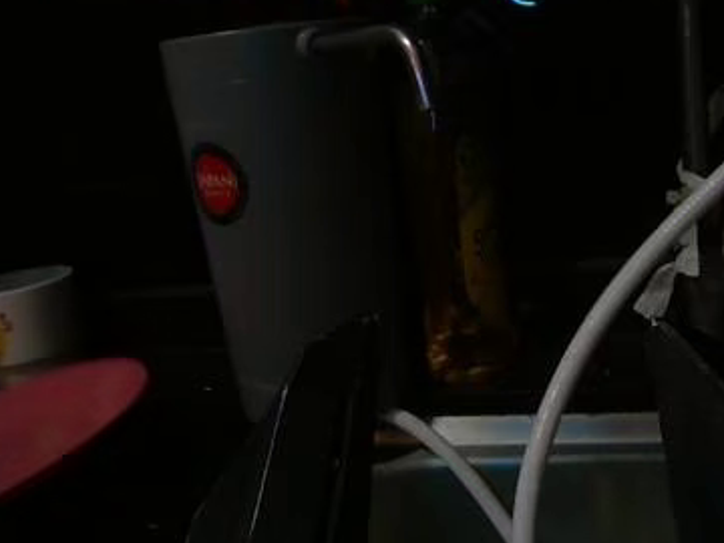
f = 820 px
Measured from the camera, the farther of pixel (336, 507) and pixel (206, 63) is pixel (206, 63).
Measured from the camera, the farther of pixel (25, 298) and pixel (608, 513) is pixel (25, 298).
Measured from the camera, the farther of pixel (232, 481) and pixel (342, 79) is pixel (342, 79).
From where the picture was taken, pixel (194, 125) is about forty-six centimetres away.
The distance of pixel (336, 507) from pixel (206, 63) is about thirty-nine centimetres.
